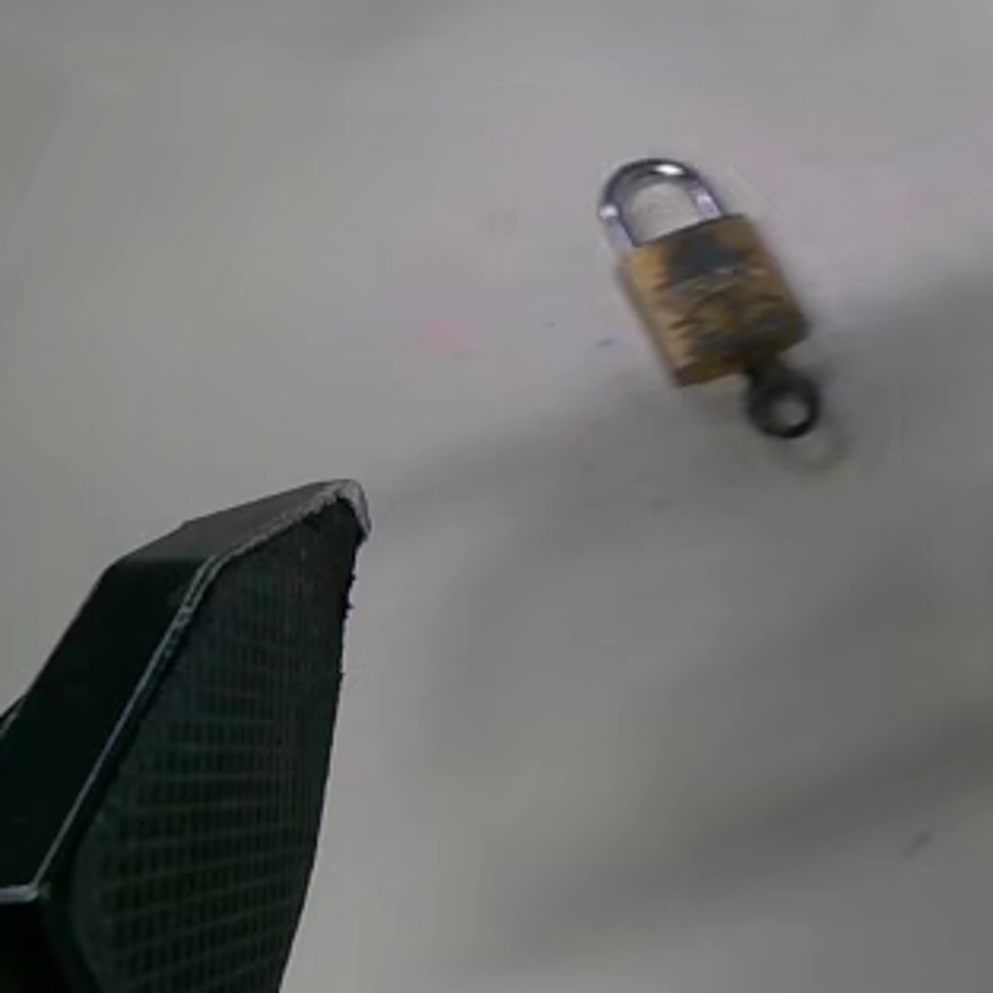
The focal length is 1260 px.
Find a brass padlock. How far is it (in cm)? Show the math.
Pixel: (709, 290)
Opposite edges: (652, 332), (778, 264)
Size in the image = √((778 − 652)² + (332 − 264)²) = 143 px
Actual size ≈ 2.4 cm
Depth = focal length × actual size ÷ size in the image = 1260 × 2.4 ÷ 143 = 21.1 cm
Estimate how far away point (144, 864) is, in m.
0.064
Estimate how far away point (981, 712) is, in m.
0.168
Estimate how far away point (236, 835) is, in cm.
7.4
